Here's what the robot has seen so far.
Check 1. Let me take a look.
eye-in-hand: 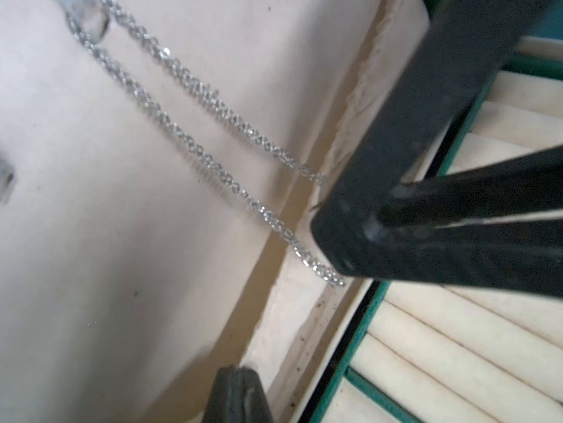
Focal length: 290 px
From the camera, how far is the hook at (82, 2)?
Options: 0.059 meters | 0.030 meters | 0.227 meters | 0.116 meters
0.059 meters
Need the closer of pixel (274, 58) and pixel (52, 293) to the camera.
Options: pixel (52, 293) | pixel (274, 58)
pixel (52, 293)
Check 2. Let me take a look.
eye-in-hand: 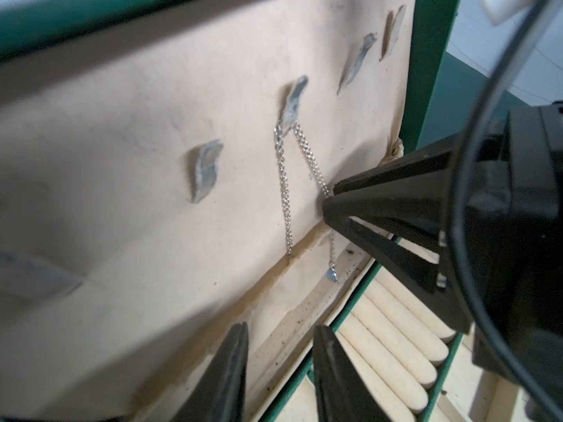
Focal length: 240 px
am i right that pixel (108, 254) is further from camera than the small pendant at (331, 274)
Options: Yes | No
No
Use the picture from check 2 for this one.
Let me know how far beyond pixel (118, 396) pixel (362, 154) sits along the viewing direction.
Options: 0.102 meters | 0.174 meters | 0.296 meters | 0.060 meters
0.060 meters
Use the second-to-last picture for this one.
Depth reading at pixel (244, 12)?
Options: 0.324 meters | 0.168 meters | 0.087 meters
0.087 meters
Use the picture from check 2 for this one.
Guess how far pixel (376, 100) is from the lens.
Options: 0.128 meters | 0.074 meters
0.128 meters
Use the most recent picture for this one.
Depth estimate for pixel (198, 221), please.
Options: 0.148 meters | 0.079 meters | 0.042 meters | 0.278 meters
0.079 meters
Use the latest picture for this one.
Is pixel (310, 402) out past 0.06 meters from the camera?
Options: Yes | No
Yes
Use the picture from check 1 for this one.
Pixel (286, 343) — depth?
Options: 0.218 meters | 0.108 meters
0.108 meters
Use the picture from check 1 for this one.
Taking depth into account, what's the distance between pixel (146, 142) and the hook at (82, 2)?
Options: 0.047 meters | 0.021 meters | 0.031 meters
0.031 meters
